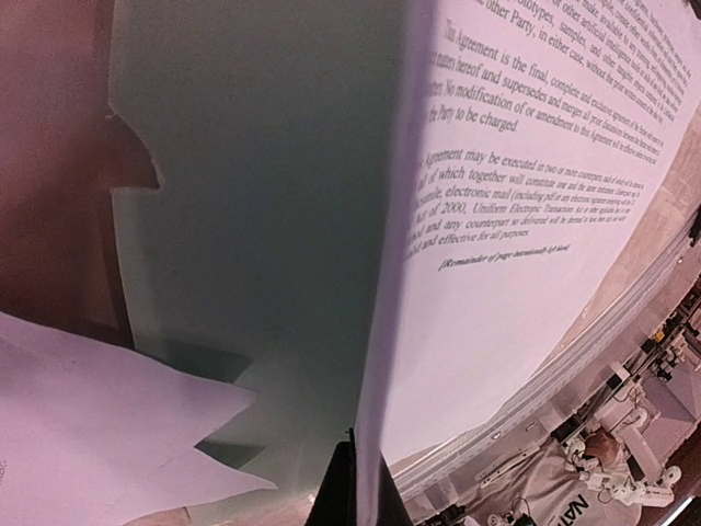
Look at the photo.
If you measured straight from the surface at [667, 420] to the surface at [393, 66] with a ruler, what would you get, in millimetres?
A straight line from the surface at [667, 420] to the surface at [393, 66] would be 3994 millimetres long.
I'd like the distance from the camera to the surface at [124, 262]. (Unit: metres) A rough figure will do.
The range from the camera to the surface at [124, 262] is 0.06 metres.
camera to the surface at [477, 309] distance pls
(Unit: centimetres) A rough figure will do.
From where the picture was taken, the surface at [477, 309] is about 14 centimetres away.
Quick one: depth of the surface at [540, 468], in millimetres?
The depth of the surface at [540, 468] is 851 millimetres.
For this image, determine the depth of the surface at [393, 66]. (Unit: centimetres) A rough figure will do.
From the viewpoint of this photo, the surface at [393, 66] is 6 centimetres away.
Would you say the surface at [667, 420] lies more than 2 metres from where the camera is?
Yes
